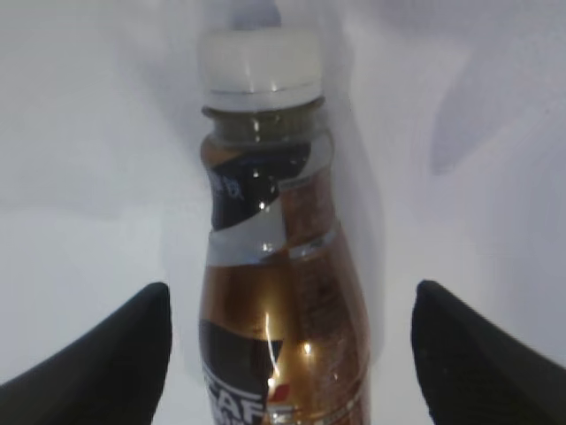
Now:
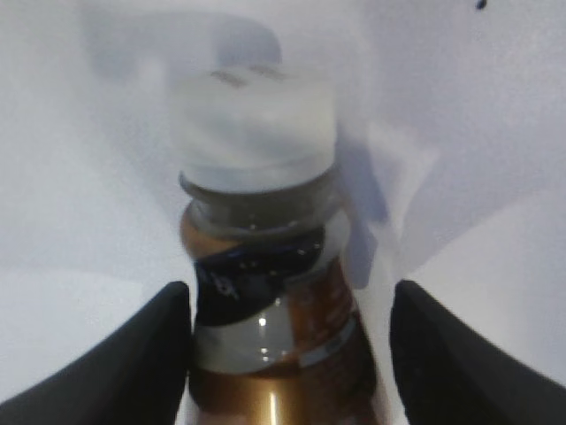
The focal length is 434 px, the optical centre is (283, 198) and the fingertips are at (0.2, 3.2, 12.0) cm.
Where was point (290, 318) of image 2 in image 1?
[283, 216]
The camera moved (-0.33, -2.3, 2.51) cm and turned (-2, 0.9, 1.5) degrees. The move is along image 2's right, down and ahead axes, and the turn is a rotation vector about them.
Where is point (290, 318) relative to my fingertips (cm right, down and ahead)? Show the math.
In image 1: (283, 216)
Lens distortion: small
Corrected for the turn = (283, 216) rotated by (2, -0.9, -1.5) degrees = (276, 201)
Parallax in y = 201 - 318 = -117 px
Pixels from centre = 201 - 198 = 3 px
Depth = (focal length * move down - pixels from centre * move ahead) / parallax = (434 * (-2.3) - 3 * 2.51) / (-117) = (-998.2 - 7.53) / (-117) = -1005.73 / (-117) = 8.6 cm
Right of the camera = (x - centre x) * depth / focal length = (290 - 283) * 8.6 / 434 = 0.1 cm
Down from the camera = (y - centre y) * depth / focal length = (318 - 198) * 8.6 / 434 = 2.4 cm
Offset = (right, down, depth) - fingertips = (0.1, 2.4, 8.6) - (0.2, 3.2, 12.0) = (-0.1, -0.8, -3.4) cm
Is that point where the fingertips would close? no
